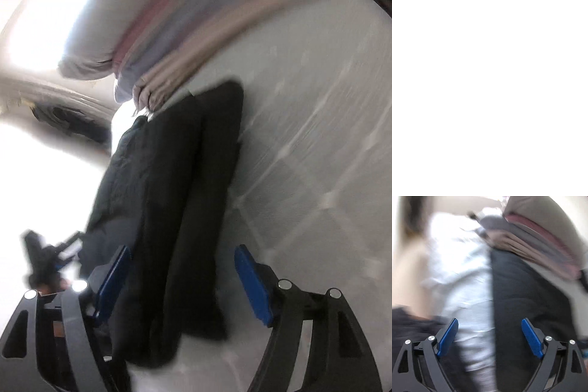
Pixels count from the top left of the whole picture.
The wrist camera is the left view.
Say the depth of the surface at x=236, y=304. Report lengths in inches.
7.0 in
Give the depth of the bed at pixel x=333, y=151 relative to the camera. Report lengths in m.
0.152 m
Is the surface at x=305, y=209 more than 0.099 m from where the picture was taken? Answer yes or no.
yes
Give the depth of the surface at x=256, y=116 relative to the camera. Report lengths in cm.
24.6 cm
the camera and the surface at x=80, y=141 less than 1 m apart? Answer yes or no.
no
